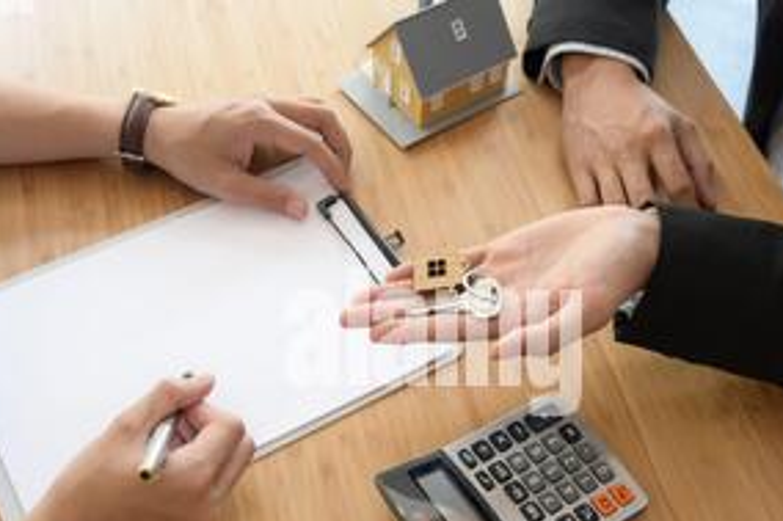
range to the calculator located at (511, 500): 30.5in.
estimated depth of the surface at (638, 277): 31.9in.
camera depth of the surface at (370, 285): 33.4in.
distance from camera to the black clipboard clip located at (357, 216): 34.7in.
sensor-to-white pen located at (161, 445) distance: 30.2in.
distance camera to the metal key located at (470, 301): 32.0in.
measured distance the black clipboard clip located at (357, 216) to the clipboard located at (194, 310): 4.7in.
